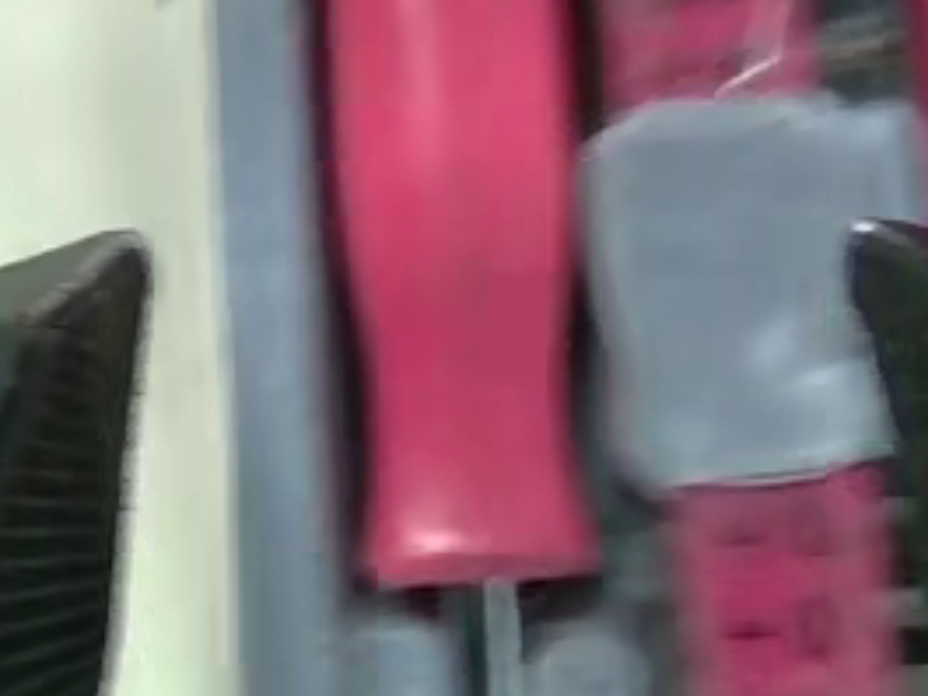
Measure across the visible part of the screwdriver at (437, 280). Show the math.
Real size ~ 1.8 cm
Edge pixels: (348, 286), (568, 272)
Apparent size = sqrt((568 - 348)**2 + (286 - 272)**2) = 220 px
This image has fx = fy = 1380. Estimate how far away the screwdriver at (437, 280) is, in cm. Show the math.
Depth = focal length * real size / apparent size = 1380 * 1.8 / 220 = 11.3 cm
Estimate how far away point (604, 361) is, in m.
0.118
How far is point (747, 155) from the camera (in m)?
0.112
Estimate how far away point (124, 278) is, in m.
0.101
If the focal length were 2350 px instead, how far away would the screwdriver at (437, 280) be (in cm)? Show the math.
Depth = focal length * real size / apparent size = 2350 * 1.8 / 220 = 19.2 cm
